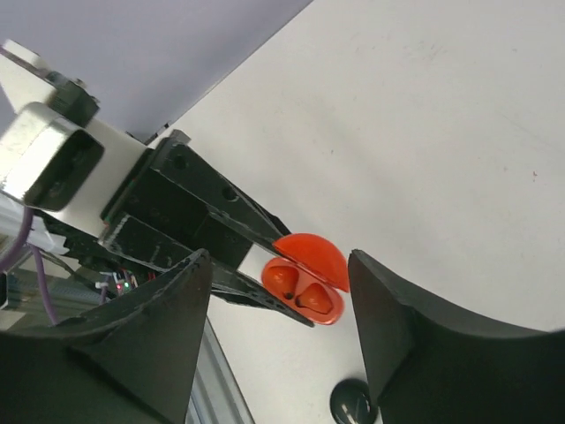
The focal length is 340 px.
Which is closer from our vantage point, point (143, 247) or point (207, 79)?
point (143, 247)

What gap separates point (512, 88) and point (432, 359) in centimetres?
45.6

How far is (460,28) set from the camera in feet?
1.538

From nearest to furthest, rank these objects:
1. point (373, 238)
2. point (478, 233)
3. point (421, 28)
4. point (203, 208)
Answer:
point (203, 208) → point (478, 233) → point (373, 238) → point (421, 28)

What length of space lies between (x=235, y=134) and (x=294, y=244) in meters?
0.430

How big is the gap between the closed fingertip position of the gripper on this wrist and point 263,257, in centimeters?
31.7

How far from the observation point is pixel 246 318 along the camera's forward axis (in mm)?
440

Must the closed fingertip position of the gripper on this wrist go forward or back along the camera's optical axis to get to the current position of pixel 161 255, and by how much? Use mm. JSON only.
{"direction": "forward", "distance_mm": 39}

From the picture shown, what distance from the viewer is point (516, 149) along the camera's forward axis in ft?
1.247

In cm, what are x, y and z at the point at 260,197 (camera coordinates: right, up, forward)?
(-3.4, 2.5, 50.2)

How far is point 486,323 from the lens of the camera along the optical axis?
7.1 cm

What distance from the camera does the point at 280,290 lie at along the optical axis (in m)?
0.187

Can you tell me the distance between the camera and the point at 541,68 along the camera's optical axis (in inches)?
15.83

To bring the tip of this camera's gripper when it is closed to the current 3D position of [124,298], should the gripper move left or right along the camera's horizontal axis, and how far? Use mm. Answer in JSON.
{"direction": "left", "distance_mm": 41}

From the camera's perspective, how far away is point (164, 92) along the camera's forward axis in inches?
27.43

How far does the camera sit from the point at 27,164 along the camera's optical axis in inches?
5.66

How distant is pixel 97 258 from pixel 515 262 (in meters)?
0.470

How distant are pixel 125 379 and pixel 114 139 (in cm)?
15.3

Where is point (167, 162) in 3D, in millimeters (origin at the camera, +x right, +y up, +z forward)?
(-63, 28, 184)

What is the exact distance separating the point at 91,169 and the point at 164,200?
0.041 metres

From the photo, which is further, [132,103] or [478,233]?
[132,103]

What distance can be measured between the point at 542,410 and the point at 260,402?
1.318ft

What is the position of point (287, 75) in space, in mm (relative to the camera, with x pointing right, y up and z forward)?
(6, 233, 575)

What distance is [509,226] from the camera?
35.5 centimetres

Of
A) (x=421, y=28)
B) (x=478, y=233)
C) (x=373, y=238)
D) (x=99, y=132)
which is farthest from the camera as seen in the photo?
(x=421, y=28)

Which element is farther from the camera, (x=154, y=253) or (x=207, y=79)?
(x=207, y=79)

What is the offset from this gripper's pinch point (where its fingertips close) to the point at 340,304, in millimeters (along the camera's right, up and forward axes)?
(31, -29, 30)
